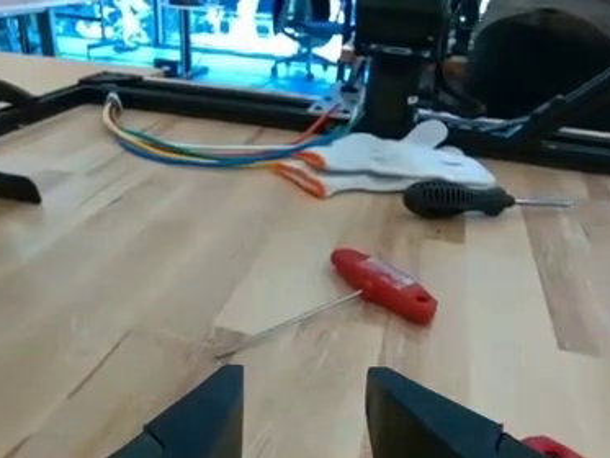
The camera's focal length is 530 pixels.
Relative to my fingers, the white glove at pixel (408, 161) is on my right.
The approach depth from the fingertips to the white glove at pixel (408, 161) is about 392 millimetres.
